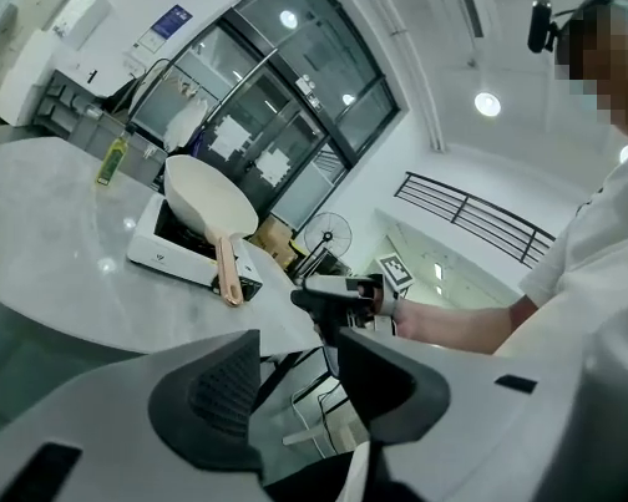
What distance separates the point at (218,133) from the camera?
The depth is 7.3 feet.
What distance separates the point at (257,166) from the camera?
The depth is 9.1 feet.
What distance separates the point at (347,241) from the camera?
The depth is 10.1 feet.
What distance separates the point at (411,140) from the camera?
The depth is 12.2 feet.
